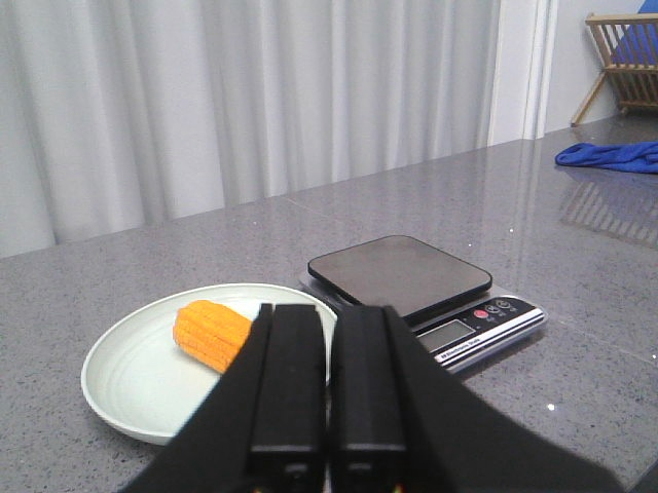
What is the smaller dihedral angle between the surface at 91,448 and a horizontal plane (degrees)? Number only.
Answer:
0
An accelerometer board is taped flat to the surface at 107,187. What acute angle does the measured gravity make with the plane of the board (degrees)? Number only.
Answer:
3
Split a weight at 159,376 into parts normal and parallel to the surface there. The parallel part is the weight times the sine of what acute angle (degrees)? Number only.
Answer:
3
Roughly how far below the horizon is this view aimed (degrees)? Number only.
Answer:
23
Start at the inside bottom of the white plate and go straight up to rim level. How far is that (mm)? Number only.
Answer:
24
